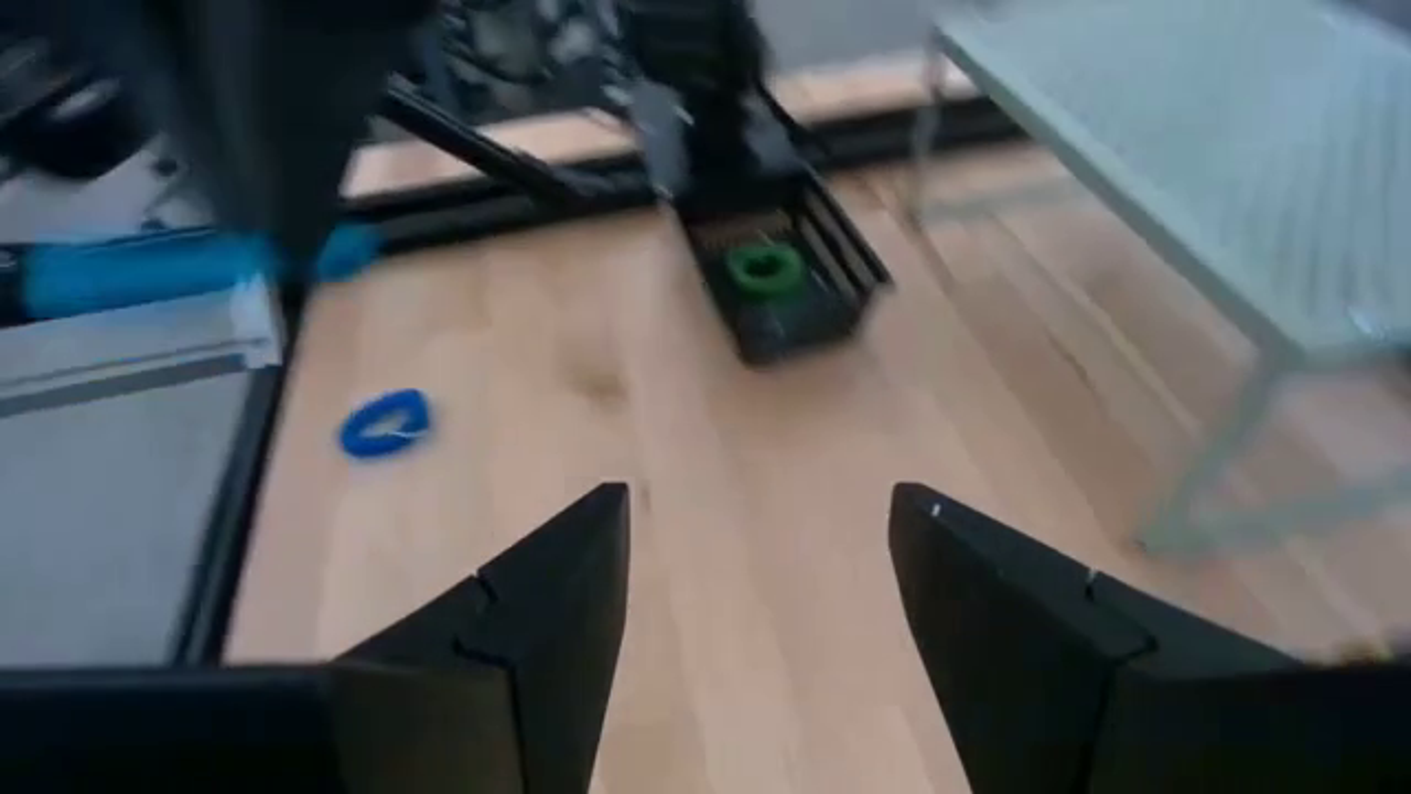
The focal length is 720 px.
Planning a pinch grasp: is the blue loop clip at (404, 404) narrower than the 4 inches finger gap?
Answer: yep
